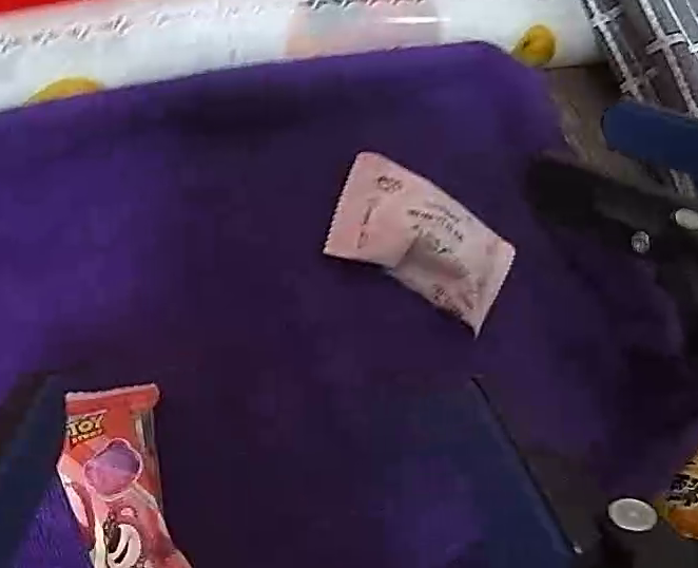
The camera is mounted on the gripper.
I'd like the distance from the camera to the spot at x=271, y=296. Close to 22.5 centimeters.
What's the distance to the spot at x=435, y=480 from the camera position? Looks like 21.8 centimeters.
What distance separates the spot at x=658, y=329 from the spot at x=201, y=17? Straight line: 22.3 centimeters.
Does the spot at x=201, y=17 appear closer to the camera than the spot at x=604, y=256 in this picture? yes
